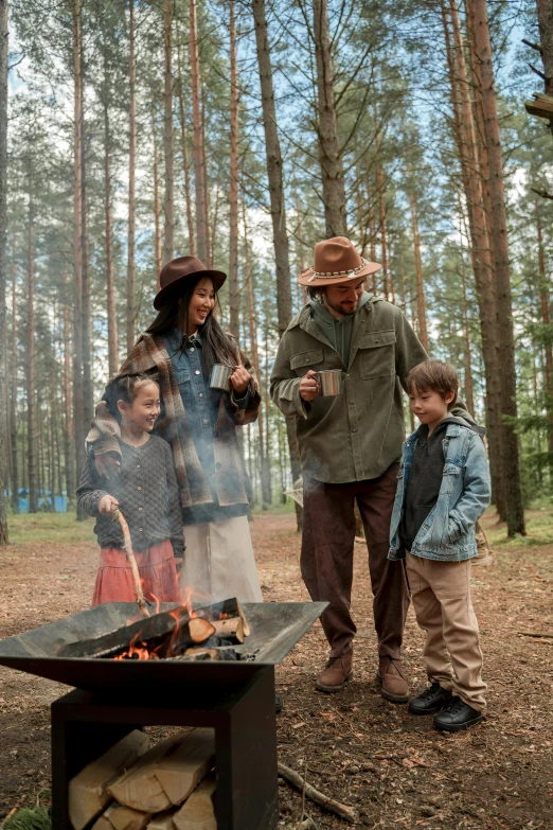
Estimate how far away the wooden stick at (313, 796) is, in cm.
233.8
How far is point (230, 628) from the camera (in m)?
2.307
